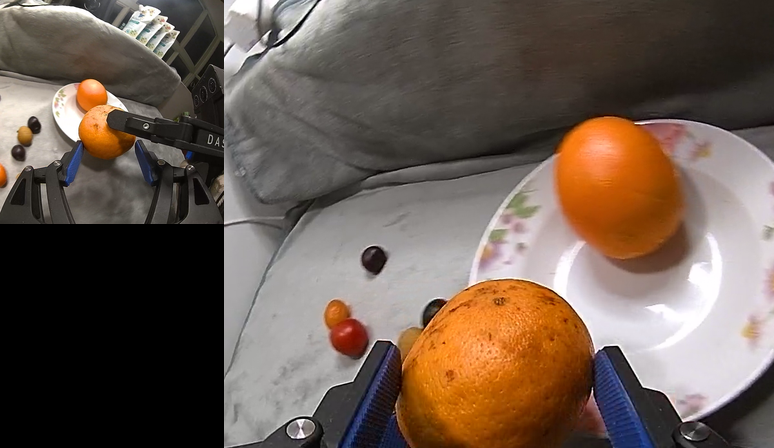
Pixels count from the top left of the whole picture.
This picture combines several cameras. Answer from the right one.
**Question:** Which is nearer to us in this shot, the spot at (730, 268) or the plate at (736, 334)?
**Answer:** plate at (736, 334)

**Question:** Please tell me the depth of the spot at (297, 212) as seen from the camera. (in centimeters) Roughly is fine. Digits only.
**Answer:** 50

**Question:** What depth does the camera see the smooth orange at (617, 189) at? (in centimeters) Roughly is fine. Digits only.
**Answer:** 17

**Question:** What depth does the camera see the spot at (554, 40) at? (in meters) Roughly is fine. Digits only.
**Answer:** 0.21

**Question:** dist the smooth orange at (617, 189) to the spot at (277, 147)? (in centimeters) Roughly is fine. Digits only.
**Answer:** 42

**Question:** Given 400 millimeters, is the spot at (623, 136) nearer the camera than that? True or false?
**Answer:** true

